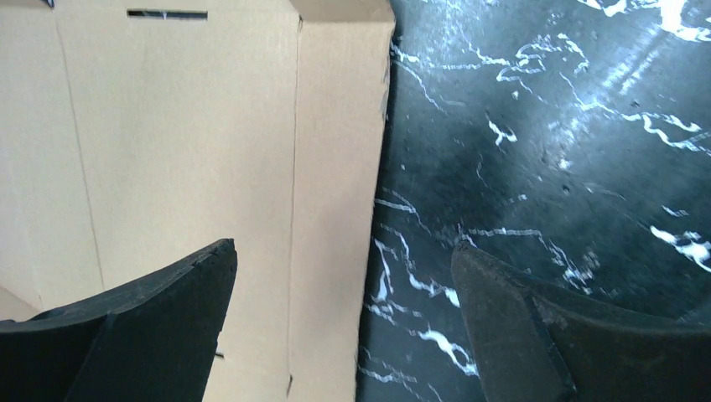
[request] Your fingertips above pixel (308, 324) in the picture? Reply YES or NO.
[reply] YES.
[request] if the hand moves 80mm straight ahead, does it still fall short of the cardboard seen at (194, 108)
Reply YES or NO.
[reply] YES.
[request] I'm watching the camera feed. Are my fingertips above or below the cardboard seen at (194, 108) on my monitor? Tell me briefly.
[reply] The fingertips appear below the cardboard seen at (194, 108) in the picture.
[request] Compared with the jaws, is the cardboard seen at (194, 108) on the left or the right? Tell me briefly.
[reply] Left!
